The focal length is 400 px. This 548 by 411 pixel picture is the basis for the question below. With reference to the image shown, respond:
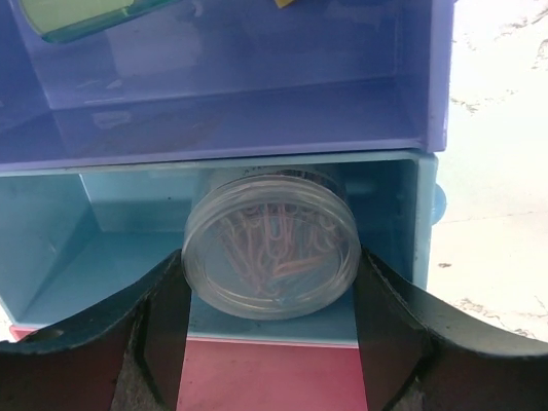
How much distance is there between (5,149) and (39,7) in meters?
0.057

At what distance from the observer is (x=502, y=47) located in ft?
0.494

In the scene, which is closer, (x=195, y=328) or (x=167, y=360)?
(x=167, y=360)

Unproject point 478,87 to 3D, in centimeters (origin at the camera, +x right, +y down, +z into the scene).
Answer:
(8.2, -4.7, 15.9)

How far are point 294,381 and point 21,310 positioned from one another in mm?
132

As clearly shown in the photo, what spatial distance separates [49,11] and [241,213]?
0.113 metres

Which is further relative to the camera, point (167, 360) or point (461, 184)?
point (461, 184)

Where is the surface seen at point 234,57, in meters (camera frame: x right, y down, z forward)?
(-0.016, -0.062, 0.168)

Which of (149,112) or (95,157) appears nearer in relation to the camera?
(95,157)

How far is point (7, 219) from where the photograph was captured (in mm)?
167

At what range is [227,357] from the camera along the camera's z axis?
0.233 meters

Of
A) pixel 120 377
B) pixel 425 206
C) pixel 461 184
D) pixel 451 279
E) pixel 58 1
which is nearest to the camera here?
pixel 120 377

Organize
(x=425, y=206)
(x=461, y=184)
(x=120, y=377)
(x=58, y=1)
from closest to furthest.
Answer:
(x=120, y=377), (x=425, y=206), (x=58, y=1), (x=461, y=184)

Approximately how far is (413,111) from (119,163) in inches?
3.38

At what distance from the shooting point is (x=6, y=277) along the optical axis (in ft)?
0.546

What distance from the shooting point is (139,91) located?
184 mm

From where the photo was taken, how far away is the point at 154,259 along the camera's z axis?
0.659ft

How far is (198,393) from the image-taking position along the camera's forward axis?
221 mm

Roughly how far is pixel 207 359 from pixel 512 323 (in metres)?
0.174

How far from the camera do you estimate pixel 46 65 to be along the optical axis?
0.182 meters

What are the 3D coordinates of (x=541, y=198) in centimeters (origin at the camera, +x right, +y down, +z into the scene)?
(12.1, -0.3, 17.9)

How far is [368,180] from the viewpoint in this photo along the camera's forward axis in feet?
0.594

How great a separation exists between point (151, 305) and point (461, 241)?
16.0 cm
